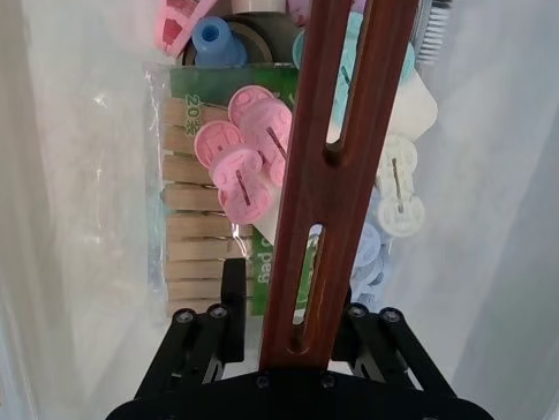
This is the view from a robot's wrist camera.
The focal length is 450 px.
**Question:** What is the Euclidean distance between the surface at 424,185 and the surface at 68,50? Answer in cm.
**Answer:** 20.6 cm

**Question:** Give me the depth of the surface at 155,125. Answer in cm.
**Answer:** 23.7 cm

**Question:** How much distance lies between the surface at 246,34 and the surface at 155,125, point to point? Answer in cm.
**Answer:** 6.8 cm

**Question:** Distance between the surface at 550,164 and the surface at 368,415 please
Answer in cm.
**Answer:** 21.2 cm

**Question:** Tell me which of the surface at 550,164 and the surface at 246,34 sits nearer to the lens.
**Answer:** The surface at 246,34

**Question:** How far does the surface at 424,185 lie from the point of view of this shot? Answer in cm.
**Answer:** 26.3 cm

